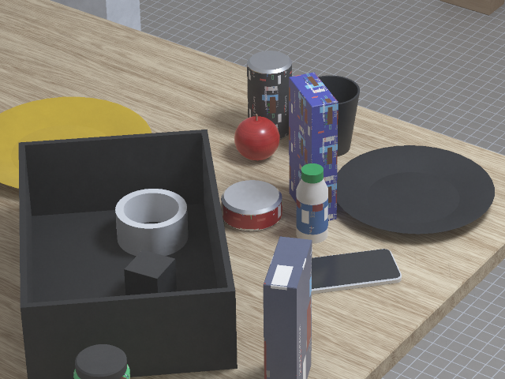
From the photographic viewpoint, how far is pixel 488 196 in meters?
2.598

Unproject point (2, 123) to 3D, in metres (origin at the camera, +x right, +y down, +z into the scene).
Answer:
(-0.376, -0.099, 2.784)

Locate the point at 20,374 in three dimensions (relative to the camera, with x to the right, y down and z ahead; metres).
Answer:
(-0.290, 0.231, 2.308)

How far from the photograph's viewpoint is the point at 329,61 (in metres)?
4.390

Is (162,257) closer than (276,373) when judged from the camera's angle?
No

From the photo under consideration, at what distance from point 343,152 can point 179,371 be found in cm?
55.3

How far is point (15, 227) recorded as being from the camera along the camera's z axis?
258.1 centimetres

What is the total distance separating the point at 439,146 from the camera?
2.743 meters

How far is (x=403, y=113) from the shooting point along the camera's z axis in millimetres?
4185

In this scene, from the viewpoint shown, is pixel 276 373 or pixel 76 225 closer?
pixel 276 373

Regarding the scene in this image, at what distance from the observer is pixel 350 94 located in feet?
8.929

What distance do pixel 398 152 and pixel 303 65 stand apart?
66.63 inches

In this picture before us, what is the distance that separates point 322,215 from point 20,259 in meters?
0.440

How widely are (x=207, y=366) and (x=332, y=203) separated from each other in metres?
0.371

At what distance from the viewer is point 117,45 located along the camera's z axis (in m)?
3.016

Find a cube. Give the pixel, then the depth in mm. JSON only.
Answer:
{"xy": [150, 274], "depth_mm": 2394}

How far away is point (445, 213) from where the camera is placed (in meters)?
2.587

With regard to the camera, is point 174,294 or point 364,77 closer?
point 174,294
